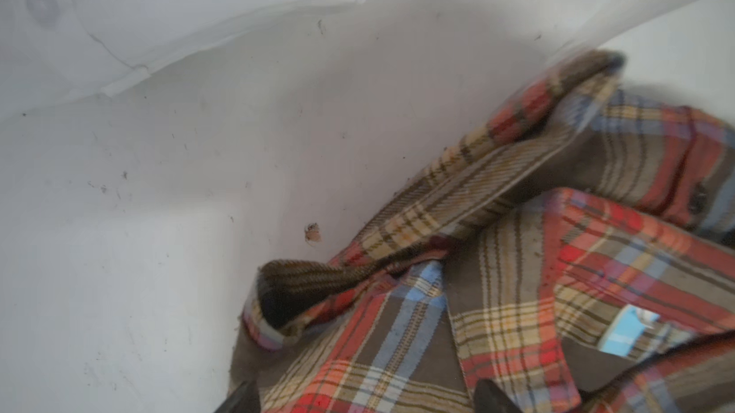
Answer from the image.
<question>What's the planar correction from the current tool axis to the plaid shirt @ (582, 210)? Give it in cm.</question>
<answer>Right: 9.5 centimetres, up: 3.4 centimetres.</answer>
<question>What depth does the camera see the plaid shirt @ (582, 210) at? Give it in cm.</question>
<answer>About 11.4 centimetres.</answer>
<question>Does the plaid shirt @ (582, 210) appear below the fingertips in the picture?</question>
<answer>No.</answer>
